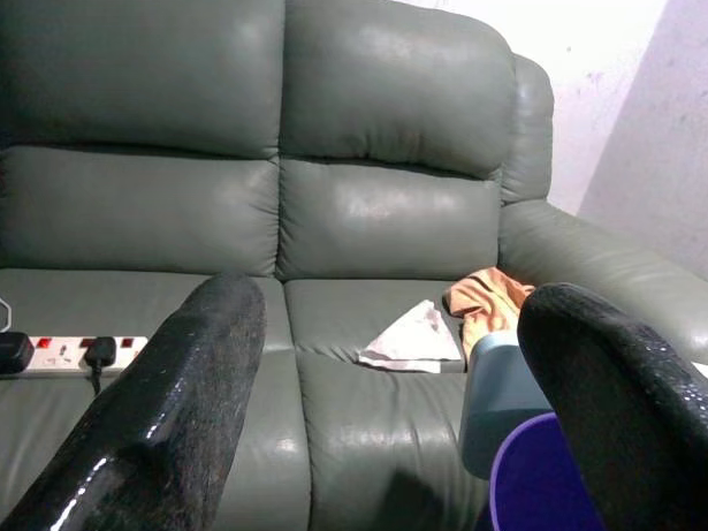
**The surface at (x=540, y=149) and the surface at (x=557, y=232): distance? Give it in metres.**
Looks like 0.250 metres.

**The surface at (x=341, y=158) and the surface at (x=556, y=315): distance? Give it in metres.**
Looks like 0.934 metres.

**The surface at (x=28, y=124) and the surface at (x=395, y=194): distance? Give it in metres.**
Looks like 0.703 metres.

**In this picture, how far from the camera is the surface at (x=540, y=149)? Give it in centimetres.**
Roughly 112.9 centimetres from the viewpoint.

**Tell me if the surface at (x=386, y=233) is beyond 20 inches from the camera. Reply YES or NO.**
YES

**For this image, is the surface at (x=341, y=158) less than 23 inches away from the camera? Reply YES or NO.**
NO

